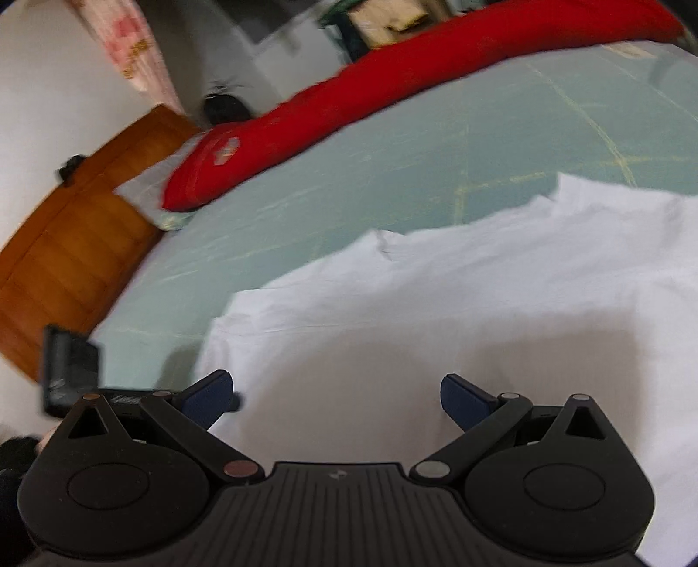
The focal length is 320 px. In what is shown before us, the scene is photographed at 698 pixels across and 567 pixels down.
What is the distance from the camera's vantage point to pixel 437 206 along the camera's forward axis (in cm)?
27.7

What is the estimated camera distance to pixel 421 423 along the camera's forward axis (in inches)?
6.12

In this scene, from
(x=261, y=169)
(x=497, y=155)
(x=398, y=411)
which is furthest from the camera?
(x=261, y=169)

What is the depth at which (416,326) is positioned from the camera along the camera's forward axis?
0.652ft

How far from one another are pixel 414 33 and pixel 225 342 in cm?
169.3

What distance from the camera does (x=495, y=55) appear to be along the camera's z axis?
17.81 inches

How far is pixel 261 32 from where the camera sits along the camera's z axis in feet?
5.810

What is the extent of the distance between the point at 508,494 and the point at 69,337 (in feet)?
1.071

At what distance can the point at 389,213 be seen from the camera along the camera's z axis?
1.027 feet

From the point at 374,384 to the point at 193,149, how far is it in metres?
1.313

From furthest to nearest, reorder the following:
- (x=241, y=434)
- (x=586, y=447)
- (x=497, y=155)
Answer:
(x=497, y=155)
(x=241, y=434)
(x=586, y=447)

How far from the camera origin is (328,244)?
0.340 m

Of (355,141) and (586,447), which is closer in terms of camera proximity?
(586,447)

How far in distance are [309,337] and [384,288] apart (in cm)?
6.8

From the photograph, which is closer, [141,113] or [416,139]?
[416,139]

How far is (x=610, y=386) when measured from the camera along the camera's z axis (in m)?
0.106

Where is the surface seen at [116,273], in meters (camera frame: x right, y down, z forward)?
(-0.850, -0.103, 1.050)

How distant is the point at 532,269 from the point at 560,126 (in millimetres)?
218

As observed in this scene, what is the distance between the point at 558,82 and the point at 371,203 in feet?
1.144

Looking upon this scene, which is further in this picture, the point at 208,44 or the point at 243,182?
the point at 208,44

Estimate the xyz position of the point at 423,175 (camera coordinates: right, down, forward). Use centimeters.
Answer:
(9.3, -13.4, 32.6)

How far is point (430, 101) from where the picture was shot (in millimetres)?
493

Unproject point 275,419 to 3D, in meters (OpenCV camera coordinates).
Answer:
(-0.043, 0.083, 0.214)
